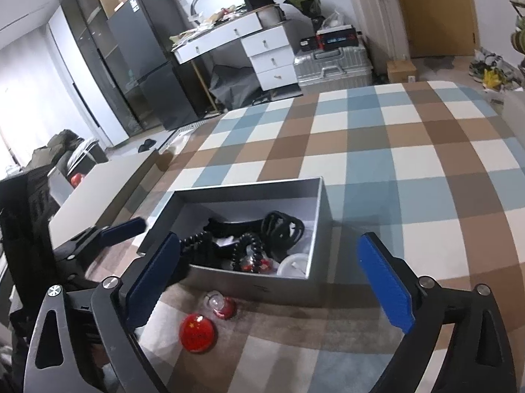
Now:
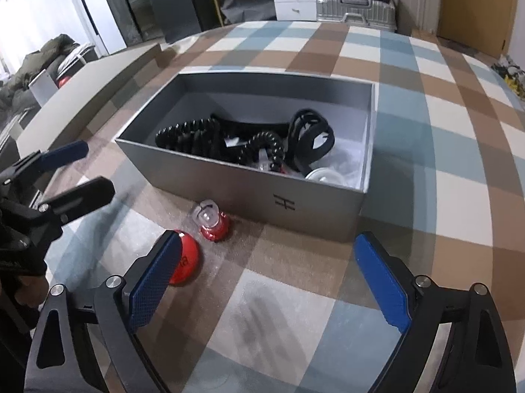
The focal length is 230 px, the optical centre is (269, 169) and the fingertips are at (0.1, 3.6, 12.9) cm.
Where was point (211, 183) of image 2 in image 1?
[213, 281]
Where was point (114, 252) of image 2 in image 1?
[151, 340]
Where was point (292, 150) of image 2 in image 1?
[268, 244]
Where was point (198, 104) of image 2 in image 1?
[197, 210]
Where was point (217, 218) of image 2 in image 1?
[223, 302]
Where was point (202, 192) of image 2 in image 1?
[209, 286]
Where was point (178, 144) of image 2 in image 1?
[183, 253]
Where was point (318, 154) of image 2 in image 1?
[289, 243]
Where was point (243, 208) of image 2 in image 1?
[241, 293]
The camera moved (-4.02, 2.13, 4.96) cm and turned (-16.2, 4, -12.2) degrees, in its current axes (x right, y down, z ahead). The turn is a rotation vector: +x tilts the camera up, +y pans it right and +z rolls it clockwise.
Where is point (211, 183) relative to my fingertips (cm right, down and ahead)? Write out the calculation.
Same point in image 1: (213, 281)
Lens distortion: too large to triangulate
Depth ≈ 14.4 cm
Right of the camera ≈ -3.8 cm
Down from the camera ≈ 1.0 cm
From the fingertips = (right, down, depth) − fingertips = (-3.8, 1.0, 14.4) − (0.1, 3.6, 12.9) = (-3.9, -2.6, 1.5) cm
If I closed now, would that point be between the fingertips? no
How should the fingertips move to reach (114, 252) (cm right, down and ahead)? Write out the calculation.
Same point in image 1: (151, 340)
Lens distortion: too large to triangulate
Depth ≈ 16.3 cm
Right of the camera ≈ -14.1 cm
Down from the camera ≈ 7.6 cm
From the fingertips = (right, down, depth) − fingertips = (-14.1, 7.6, 16.3) − (0.1, 3.6, 12.9) = (-14.2, 4.0, 3.4) cm
If I closed now, would that point be between the fingertips? no
